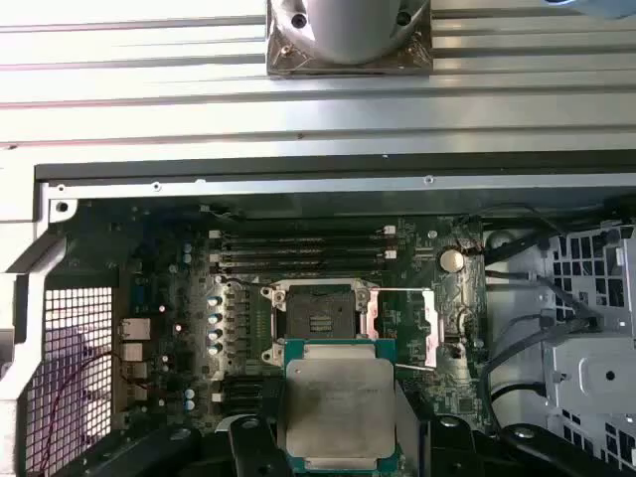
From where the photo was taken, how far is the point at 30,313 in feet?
0.70

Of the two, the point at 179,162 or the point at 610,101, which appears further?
the point at 610,101

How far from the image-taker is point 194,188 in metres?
0.20

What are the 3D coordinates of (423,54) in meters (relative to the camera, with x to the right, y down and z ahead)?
(0.102, -0.178, 0.369)

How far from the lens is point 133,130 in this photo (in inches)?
14.92

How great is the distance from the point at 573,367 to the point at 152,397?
31.8 cm

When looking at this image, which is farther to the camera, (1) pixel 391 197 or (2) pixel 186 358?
(2) pixel 186 358

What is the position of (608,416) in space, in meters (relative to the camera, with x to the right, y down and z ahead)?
(0.210, 0.125, 0.279)

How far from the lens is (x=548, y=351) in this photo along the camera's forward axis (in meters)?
0.26

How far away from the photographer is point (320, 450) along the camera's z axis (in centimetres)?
15.3

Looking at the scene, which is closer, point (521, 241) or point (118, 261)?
point (118, 261)

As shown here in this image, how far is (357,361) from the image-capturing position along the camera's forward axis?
0.517 ft

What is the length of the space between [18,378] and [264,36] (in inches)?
13.55

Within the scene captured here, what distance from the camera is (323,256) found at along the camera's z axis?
1.124ft

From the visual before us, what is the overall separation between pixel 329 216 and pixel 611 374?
0.748 ft

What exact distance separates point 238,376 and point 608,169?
0.976 feet

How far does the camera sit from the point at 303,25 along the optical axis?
0.35m

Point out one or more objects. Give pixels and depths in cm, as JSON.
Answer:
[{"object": "cpu cover", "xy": [402, 322], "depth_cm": 33.8}]
